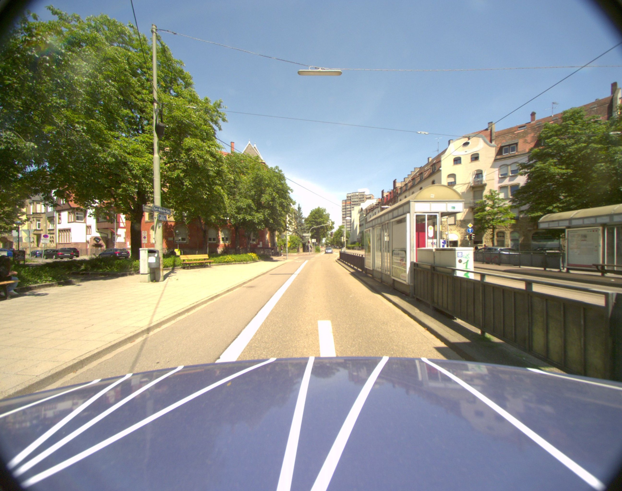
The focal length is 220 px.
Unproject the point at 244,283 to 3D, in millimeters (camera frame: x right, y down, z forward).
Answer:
(-3004, 1596, 9655)

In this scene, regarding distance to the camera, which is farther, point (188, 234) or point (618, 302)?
point (188, 234)

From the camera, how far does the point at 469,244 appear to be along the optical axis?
121 ft

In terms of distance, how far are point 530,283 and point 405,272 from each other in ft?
24.9

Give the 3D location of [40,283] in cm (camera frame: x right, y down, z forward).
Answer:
(-873, 116, 703)

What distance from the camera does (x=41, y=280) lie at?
7227 millimetres

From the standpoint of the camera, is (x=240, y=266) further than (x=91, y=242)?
No

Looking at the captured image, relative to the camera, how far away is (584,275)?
10257 mm

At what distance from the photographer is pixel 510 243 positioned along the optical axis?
3365 cm

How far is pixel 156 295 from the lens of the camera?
7013 mm

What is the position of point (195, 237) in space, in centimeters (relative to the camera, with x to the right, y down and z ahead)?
(-1772, -164, 3321)

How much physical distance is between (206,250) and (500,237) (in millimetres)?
46358

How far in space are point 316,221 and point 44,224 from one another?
5979 cm

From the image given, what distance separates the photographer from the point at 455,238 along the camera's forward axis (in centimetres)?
3702

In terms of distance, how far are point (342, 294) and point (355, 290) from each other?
69cm

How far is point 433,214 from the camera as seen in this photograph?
5.58 metres

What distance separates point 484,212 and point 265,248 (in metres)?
35.5

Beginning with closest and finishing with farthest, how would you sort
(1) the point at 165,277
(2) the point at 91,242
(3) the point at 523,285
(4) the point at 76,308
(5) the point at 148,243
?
(4) the point at 76,308 < (3) the point at 523,285 < (1) the point at 165,277 < (5) the point at 148,243 < (2) the point at 91,242

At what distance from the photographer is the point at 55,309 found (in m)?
5.31

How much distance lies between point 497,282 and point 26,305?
15838 millimetres

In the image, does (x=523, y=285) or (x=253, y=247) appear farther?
(x=253, y=247)

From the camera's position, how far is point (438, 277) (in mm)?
4464

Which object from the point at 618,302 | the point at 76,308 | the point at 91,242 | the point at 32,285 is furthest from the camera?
the point at 91,242
